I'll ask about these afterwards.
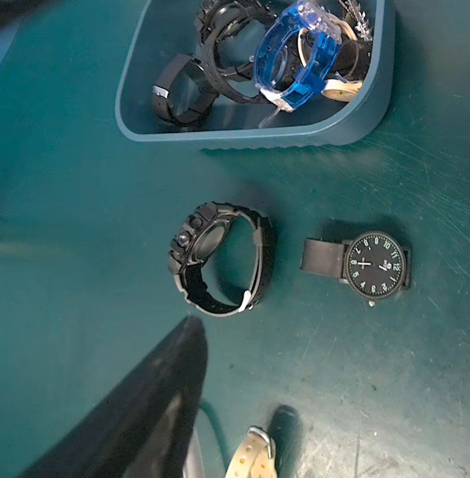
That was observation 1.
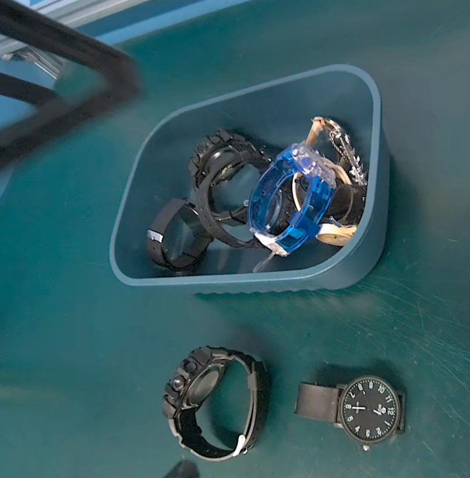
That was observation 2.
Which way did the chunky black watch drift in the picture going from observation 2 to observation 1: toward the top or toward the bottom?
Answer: toward the top
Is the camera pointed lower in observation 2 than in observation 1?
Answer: no
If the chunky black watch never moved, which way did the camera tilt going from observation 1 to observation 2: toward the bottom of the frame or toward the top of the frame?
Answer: toward the top of the frame
